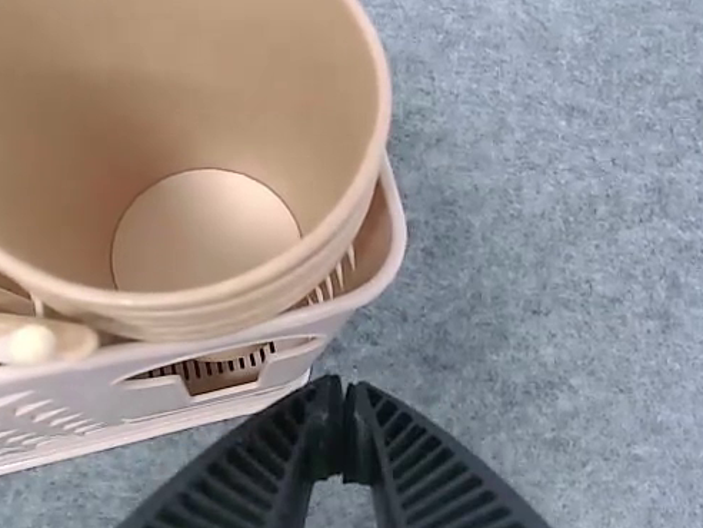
what is distance of the basket wall seen at 96,395 to the camera
Round it. Don't use digits.
sixteen centimetres
What's the range from the camera to pixel 193,514? Round it. Don't use digits.
nine centimetres
Where along the depth axis is the cups seen at 160,138, counting from the camera? Round it. Don't use digits.
seventeen centimetres
Depth of pixel 250,155 from the viewer? Round it. Don't use digits.
eighteen centimetres
Camera-to-pixel 365,299 range? Round it. Don't use digits.
fourteen centimetres
Give the 3D distance separating the cups seen at 160,138 and the basket wall seen at 96,395. Round it. Don't use digits.
seven centimetres
Give the depth of pixel 647,504 relative to the camera. Round it. Don't use digits.
twenty-nine centimetres
